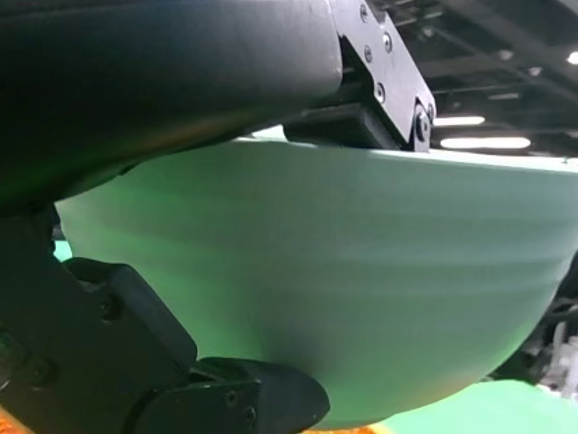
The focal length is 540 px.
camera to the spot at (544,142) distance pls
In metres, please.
Roughly 5.498 m.

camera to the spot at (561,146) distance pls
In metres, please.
Roughly 5.455 m.

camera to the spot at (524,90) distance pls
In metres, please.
Roughly 5.548 m.

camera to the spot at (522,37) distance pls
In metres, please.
Roughly 4.642 m.

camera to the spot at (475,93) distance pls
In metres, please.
Roughly 5.708 m.

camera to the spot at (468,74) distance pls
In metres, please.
Roughly 5.369 m.

